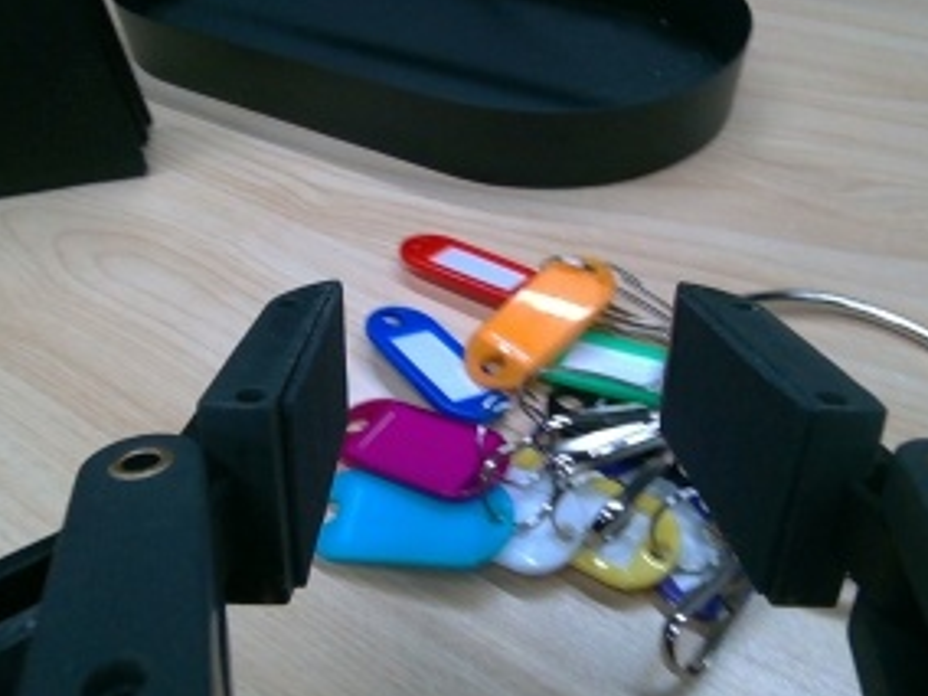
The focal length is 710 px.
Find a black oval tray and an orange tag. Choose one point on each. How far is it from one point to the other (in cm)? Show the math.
Black oval tray: pixel (511, 53), depth ≈ 31.3 cm
Orange tag: pixel (553, 305), depth ≈ 18.5 cm
Offset across the image ≈ 11.3 cm
Depth offset = 31.3 − 18.5 = 12.8 cm
Straight-line distance = √(offset across the image² + depth offset²) = √(11.3² + 12.8²) = 17.1 cm
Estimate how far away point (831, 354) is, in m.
0.186
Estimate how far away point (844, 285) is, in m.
0.204
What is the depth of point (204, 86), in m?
0.296
